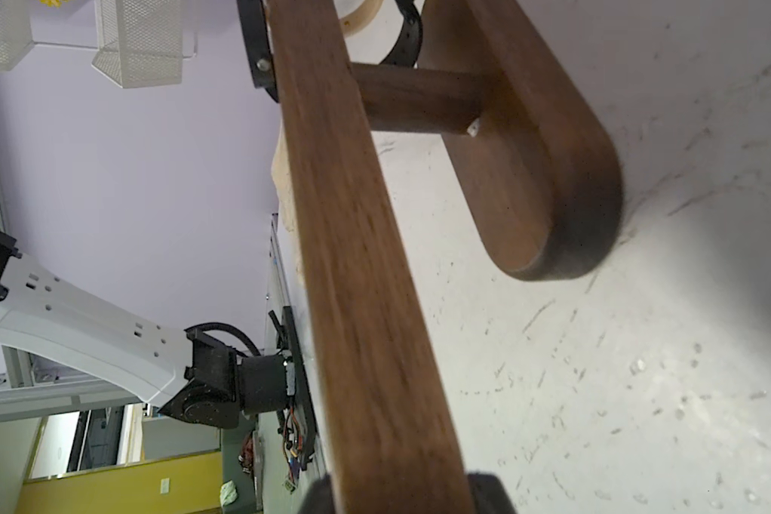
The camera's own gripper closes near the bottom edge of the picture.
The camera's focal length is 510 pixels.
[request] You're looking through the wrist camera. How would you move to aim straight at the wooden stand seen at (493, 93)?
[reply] 2.8 cm to the right / 4.8 cm up
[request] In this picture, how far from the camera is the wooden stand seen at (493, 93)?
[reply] 16.1 cm
